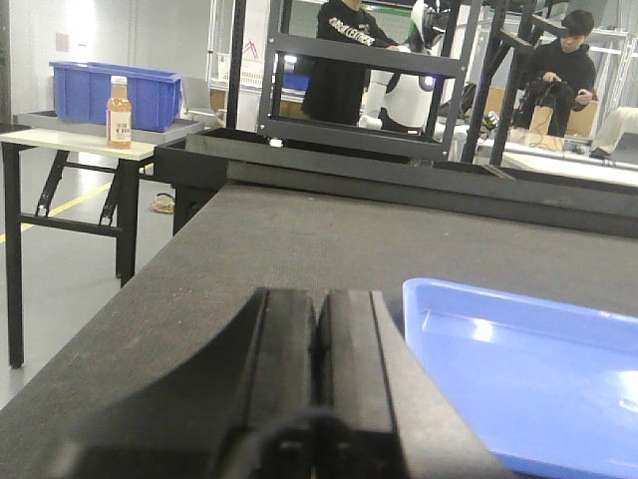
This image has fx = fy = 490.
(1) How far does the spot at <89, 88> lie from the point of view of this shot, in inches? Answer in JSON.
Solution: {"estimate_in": 56.5}
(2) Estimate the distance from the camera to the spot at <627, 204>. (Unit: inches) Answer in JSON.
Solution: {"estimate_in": 39.2}
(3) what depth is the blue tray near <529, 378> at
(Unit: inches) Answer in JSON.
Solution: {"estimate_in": 17.5}
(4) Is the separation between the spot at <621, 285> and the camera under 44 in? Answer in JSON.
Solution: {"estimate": true}
